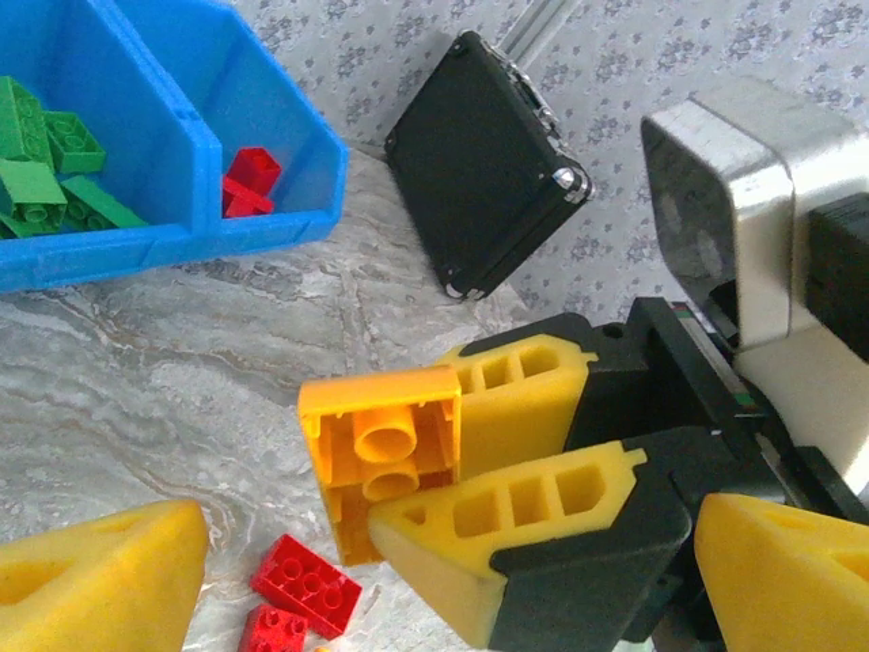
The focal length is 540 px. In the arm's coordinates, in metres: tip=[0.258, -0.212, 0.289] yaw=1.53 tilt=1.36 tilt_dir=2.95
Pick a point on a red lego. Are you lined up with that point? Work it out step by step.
Red lego: at (296, 580)
Where the gripper would land if lowered straight down: below the image
Gap right in the image ≈ 0.070 m
Gap up in the image ≈ 0.099 m
Image right, in the arm's axes = (cos(yaw), sin(yaw)) = (cos(1.53), sin(1.53)) = (0.041, 0.999)
Image up, in the arm's axes = (-sin(yaw), cos(yaw)) = (-0.999, 0.041)
Move = gap right × image right + gap up × image up = 0.070 × (0.041, 0.999) + 0.099 × (-0.999, 0.041) = (-0.096, 0.074) m
Goal = tip + move = (0.258, -0.212) + (-0.096, 0.074) = (0.162, -0.138) m
Distance to move = √((-0.096)² + 0.074²) = 0.121 m
Lined up (within 0.02 m)? 0.121 ≥ 0.02, so no
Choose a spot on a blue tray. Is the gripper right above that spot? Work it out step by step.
Blue tray: at (137, 75)
Where the gripper would land if lowered straight down: below the image
Gap right in the image ≈ -0.170 m
Gap up in the image ≈ 0.360 m
Image right, in the arm's axes = (cos(yaw), sin(yaw)) = (cos(1.53), sin(1.53)) = (0.041, 0.999)
Image up, in the arm's axes = (-sin(yaw), cos(yaw)) = (-0.999, 0.041)
Move = gap right × image right + gap up × image up = -0.170 × (0.041, 0.999) + 0.360 × (-0.999, 0.041) = (-0.367, -0.155) m
Goal = tip + move = (0.258, -0.212) + (-0.367, -0.155) = (-0.109, -0.367) m
Distance to move = √((-0.367)² + (-0.155)²) = 0.398 m
Lined up (within 0.02 m)? 0.398 ≥ 0.02, so no
